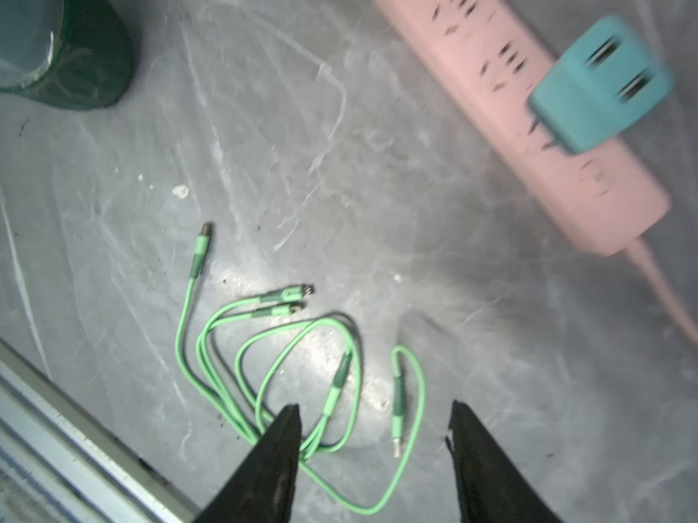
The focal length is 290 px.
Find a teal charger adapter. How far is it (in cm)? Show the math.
Position in the image: (607, 80)
Edge pixels: (566, 51), (631, 125)
Size in pixels = sqrt((631 - 566)^2 + (125 - 51)^2) = 98 px
Physical size: about 3.9 cm
Depth = focal length * physical size / size in pixels = 290 * 3.9 / 98 = 11.5 cm
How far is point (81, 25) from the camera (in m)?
0.186
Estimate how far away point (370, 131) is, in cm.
21.0
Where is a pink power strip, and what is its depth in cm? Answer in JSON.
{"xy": [602, 197], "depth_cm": 16.2}
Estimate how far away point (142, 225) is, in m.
0.239
